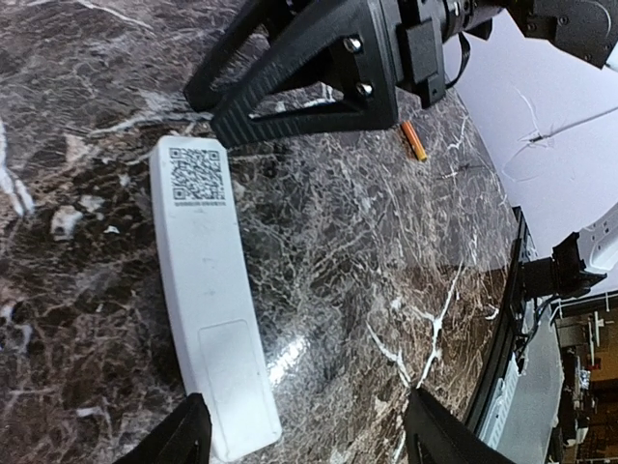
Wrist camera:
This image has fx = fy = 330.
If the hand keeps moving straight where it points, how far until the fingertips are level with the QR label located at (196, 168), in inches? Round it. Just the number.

3

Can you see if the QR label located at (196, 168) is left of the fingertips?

yep

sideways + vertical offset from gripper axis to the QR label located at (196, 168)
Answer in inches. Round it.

2 to the left, 2 up

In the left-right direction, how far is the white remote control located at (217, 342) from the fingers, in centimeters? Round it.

4 to the left

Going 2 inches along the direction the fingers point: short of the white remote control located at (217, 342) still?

nope

